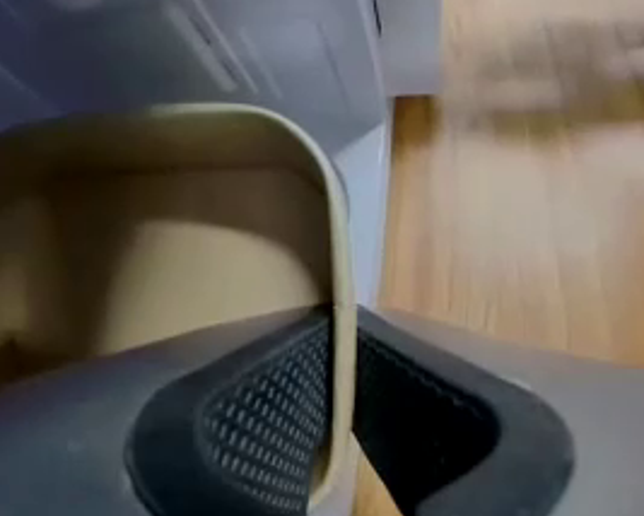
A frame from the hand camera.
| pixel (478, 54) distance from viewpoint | 23.0 cm. |
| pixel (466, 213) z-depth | 21.4 cm. |
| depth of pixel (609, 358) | 17.5 cm. |
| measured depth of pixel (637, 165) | 18.5 cm. |
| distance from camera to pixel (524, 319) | 19.3 cm. |
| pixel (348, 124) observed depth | 18.4 cm. |
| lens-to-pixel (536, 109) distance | 21.2 cm. |
